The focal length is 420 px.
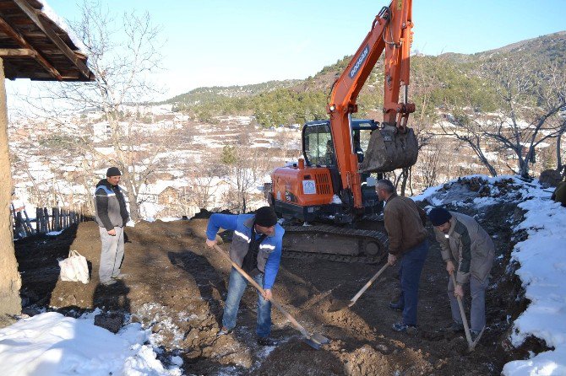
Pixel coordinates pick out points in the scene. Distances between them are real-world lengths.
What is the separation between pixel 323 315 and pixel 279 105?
46.6 metres

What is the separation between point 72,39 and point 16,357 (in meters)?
3.73

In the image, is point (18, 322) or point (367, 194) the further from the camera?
point (367, 194)

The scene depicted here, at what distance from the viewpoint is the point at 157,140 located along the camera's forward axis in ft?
54.2

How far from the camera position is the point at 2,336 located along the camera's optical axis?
390 centimetres

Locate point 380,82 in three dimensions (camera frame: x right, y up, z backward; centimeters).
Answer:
(1022, 1111, -4447)

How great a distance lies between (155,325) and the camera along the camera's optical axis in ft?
17.5

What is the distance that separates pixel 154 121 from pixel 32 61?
14559mm

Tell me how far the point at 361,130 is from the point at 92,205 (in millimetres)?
8674

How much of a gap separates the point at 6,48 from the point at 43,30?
74 centimetres

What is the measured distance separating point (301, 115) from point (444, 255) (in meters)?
40.5

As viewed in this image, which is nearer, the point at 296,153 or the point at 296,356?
the point at 296,356

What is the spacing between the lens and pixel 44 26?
4785 mm

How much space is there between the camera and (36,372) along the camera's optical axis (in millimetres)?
3199

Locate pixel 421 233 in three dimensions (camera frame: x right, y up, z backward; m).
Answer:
(1.62, -0.53, -4.96)

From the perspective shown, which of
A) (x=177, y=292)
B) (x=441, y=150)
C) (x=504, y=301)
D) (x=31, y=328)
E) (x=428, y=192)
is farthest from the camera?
(x=441, y=150)

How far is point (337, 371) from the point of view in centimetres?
407

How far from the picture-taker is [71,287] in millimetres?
6254

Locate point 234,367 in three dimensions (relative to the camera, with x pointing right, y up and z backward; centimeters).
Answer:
(-50, -186, -439)

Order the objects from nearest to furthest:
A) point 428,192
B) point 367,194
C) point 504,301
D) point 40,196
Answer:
point 504,301 < point 367,194 < point 40,196 < point 428,192

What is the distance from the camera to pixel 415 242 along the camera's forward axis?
4973mm

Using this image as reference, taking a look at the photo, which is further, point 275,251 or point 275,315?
point 275,315

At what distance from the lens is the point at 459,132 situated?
38.6 metres
